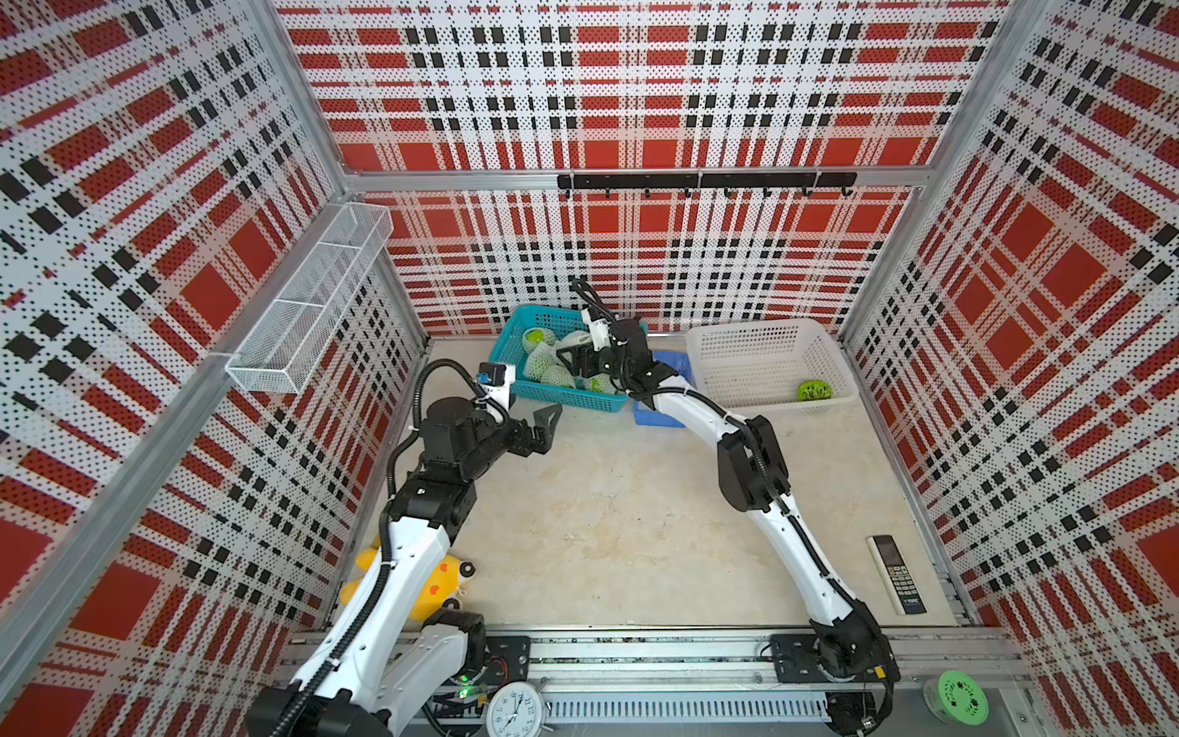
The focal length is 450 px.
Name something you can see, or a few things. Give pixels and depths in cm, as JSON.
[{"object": "green custard apple", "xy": [809, 390], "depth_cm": 103.0}, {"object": "black hook rail", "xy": [572, 181], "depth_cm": 89.7}]
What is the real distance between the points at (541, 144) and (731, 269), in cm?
53.7
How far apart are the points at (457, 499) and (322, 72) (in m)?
0.784
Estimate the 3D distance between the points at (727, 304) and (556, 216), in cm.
51.6
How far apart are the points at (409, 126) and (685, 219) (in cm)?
58.3
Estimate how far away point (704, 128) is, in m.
0.855
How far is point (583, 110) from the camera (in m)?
0.830
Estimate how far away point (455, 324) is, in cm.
125.7
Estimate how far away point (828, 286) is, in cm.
115.3
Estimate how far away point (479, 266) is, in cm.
110.8
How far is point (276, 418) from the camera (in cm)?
74.9
